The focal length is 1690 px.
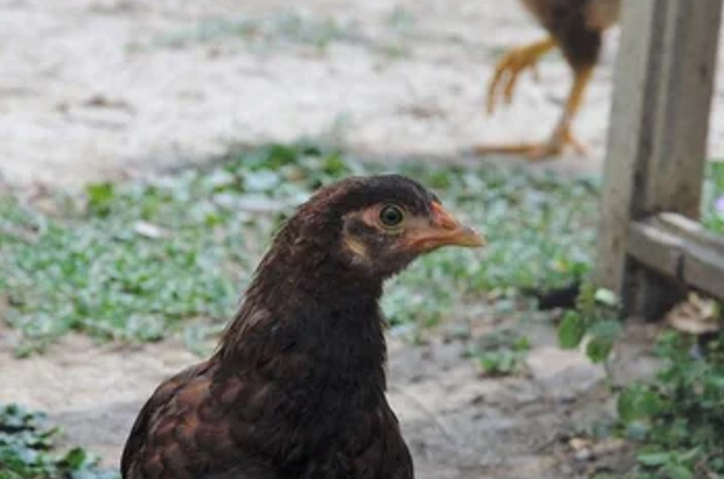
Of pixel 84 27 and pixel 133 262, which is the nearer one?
pixel 133 262

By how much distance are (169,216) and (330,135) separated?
1086mm

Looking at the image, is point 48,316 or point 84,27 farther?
point 84,27

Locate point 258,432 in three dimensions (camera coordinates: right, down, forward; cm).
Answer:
(-19, 35, 308)

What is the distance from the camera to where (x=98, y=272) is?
217 inches

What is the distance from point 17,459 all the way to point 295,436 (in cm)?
134

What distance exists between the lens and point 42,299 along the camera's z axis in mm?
5308

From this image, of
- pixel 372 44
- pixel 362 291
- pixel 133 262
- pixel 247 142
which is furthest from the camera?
pixel 372 44

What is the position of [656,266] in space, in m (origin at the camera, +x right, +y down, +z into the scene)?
(0.89, 0.08, 5.11)

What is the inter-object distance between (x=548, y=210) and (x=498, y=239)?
441mm

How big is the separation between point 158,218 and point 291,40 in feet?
7.87

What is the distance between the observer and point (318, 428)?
121 inches

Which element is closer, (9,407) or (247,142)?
(9,407)

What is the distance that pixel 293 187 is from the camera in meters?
6.40

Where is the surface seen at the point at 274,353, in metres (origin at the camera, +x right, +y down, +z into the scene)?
(-0.16, 0.21, 3.12)

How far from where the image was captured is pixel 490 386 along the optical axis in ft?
16.4

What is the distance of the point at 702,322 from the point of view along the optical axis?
17.3ft

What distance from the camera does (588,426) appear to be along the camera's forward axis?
4638mm

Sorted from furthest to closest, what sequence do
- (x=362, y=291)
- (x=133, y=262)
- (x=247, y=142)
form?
(x=247, y=142), (x=133, y=262), (x=362, y=291)

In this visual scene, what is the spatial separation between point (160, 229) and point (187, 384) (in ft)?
8.99

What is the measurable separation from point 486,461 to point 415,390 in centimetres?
45

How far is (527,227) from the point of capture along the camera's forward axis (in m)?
6.26

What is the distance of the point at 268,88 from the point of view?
762cm
